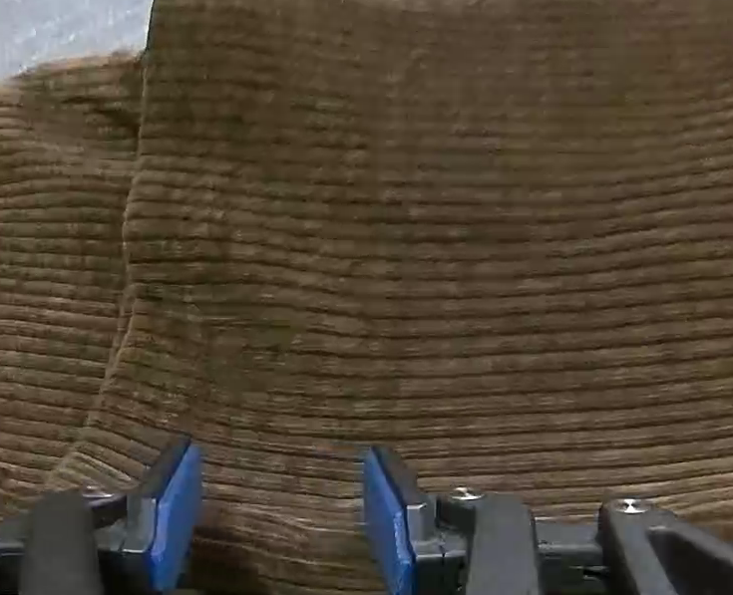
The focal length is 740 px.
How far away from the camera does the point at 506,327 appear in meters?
0.165

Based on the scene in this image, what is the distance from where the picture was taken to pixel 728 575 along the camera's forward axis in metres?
0.079

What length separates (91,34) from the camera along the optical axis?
39.9 centimetres

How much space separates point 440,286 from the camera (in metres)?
0.170

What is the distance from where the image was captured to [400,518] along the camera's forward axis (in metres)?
0.103

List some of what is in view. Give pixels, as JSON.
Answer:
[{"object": "pants", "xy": [541, 235]}]

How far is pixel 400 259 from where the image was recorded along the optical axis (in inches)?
6.79

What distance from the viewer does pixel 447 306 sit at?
0.552ft
